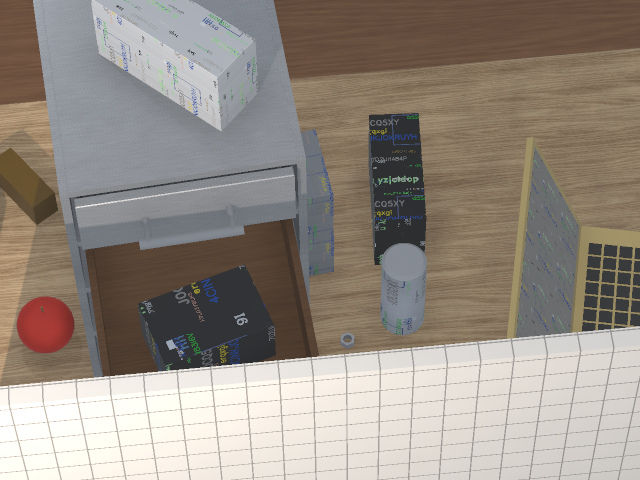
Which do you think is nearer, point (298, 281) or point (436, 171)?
point (298, 281)

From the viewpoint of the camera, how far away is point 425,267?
275.5cm

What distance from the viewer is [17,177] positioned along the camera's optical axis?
2.937 meters

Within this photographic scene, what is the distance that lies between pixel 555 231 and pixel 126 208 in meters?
0.626

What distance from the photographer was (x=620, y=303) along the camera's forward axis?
286.2 cm

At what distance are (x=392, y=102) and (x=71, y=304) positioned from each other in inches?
19.63

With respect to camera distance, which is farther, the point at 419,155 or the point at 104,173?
the point at 419,155

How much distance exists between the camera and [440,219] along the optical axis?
294.5cm

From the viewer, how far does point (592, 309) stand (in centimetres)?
285.8

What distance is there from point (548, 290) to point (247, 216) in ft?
1.524

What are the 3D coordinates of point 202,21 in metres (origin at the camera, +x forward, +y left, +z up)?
(2.395, 0.119, 0.222)

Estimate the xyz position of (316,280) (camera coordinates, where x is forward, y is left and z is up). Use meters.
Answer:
(2.900, 0.004, -0.050)

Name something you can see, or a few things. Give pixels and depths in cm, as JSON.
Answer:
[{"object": "block", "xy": [26, 187], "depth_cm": 292.9}, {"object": "box", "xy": [181, 54], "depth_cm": 237.3}]

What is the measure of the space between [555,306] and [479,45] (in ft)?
4.873

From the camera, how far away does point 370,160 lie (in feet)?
9.553

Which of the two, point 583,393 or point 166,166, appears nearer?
point 583,393

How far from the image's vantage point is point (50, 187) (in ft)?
9.768

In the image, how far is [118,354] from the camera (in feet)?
8.232
